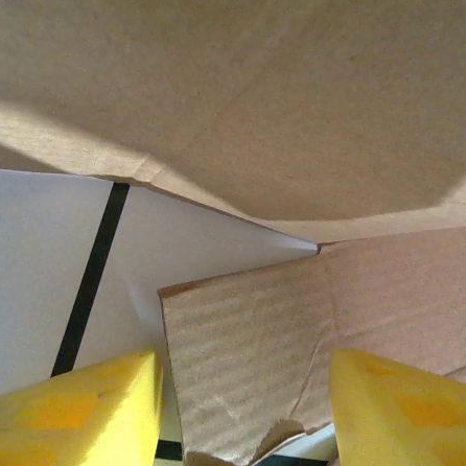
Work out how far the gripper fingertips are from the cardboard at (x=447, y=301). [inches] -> 3.2 in
